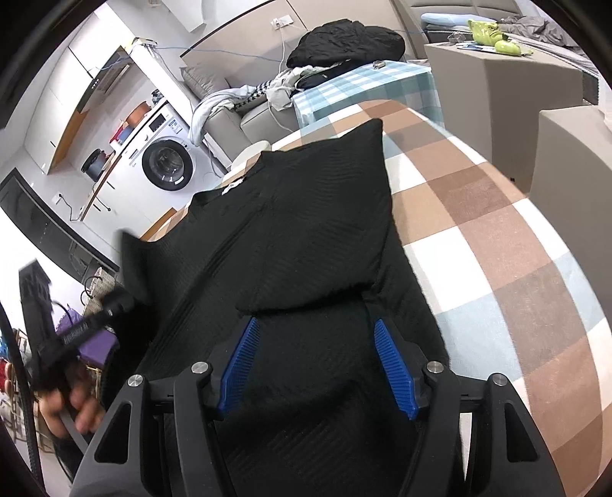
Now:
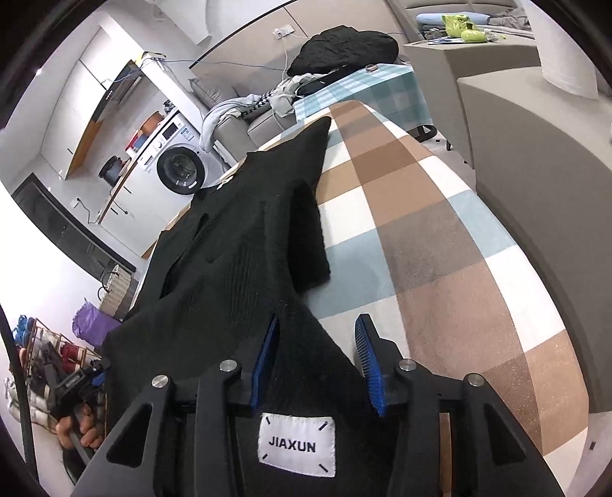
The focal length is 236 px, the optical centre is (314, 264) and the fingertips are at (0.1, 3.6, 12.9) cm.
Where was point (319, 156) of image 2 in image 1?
[382, 168]
